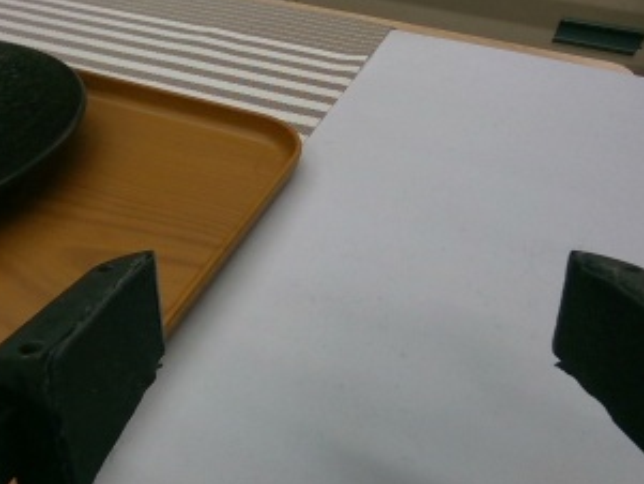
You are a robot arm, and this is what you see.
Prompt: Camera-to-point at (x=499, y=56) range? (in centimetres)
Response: 39.6

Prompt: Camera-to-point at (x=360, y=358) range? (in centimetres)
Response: 16.3

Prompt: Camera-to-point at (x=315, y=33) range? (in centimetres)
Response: 40.3

